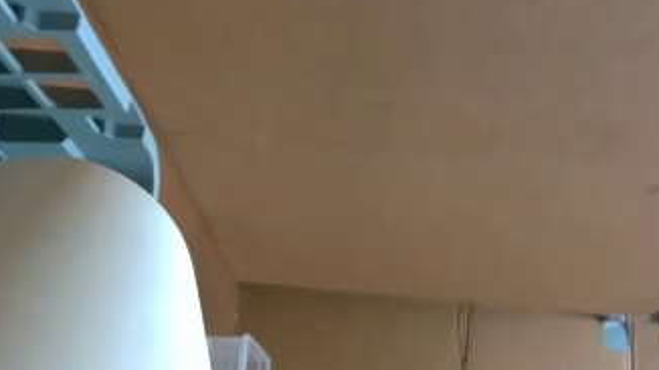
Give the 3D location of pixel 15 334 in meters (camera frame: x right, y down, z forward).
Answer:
(-0.034, 0.016, 0.066)

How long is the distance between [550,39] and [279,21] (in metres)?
0.20

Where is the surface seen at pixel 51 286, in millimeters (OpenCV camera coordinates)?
(-36, 13, 80)

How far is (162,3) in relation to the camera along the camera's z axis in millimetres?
492

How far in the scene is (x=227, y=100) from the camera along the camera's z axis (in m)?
0.63

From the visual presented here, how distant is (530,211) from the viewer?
2.747 ft

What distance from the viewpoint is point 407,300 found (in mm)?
1371

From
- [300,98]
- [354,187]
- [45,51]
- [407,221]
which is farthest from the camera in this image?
[407,221]

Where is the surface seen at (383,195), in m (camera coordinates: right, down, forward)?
(0.062, 0.013, 0.830)

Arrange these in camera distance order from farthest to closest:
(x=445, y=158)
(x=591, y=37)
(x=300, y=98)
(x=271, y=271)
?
(x=271, y=271)
(x=445, y=158)
(x=300, y=98)
(x=591, y=37)

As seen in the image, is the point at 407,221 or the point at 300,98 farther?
the point at 407,221

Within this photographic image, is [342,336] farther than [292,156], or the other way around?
[342,336]

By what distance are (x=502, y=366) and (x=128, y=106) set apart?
3.884ft

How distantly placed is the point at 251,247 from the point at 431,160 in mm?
465

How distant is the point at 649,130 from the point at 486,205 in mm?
235

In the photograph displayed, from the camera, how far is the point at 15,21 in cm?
22.6

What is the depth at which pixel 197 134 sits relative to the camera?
70.5 cm

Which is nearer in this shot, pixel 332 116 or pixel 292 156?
pixel 332 116

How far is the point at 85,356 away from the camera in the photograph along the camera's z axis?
0.232ft

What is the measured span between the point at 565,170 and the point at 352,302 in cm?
72.1

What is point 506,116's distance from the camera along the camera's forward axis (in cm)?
62.1

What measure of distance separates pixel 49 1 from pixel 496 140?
51.4cm

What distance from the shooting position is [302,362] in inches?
52.30
